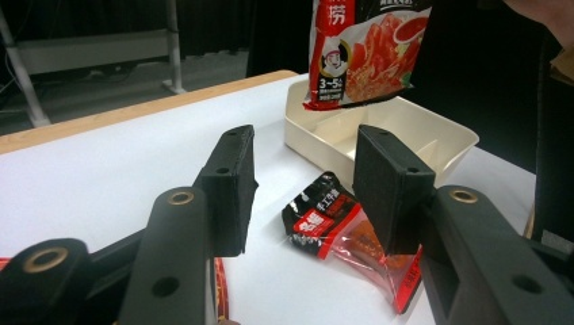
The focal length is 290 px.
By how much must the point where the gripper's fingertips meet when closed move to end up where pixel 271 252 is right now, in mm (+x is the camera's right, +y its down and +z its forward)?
(-20, 95, 189)

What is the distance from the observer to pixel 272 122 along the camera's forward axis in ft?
1.67

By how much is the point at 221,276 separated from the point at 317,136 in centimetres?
21.3

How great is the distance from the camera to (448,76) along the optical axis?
35.41 inches

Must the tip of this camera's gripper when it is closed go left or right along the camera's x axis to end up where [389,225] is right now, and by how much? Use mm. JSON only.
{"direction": "right", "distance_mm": 25}

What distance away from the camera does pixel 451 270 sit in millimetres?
70

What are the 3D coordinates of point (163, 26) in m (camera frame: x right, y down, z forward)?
(-0.883, -0.975, 2.085)

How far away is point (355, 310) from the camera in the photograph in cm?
26.1

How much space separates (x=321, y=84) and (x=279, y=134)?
168mm

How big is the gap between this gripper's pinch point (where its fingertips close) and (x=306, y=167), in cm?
31.2

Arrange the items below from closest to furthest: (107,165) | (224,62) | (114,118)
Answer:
(107,165)
(114,118)
(224,62)

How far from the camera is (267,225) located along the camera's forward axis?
32.4cm

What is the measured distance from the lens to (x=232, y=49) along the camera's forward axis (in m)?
2.66

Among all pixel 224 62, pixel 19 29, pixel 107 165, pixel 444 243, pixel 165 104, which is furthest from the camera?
pixel 224 62

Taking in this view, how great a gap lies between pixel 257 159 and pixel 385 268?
0.723 ft

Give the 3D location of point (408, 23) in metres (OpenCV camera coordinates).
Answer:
(0.134, -0.154, 0.323)

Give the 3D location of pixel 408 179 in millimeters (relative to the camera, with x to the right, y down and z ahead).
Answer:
(32, 4, 78)

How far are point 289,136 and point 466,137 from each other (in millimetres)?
238

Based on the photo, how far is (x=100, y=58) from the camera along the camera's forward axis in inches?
61.45

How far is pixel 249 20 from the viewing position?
8.609 feet

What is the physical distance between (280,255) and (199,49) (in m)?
2.47

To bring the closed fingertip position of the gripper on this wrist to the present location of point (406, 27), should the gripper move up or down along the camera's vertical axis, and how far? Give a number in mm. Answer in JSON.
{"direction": "up", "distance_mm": 146}

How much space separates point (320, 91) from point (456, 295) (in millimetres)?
289

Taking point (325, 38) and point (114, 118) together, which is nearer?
point (325, 38)

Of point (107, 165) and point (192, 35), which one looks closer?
point (107, 165)

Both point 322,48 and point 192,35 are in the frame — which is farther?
point 192,35

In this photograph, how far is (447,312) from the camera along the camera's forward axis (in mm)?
66
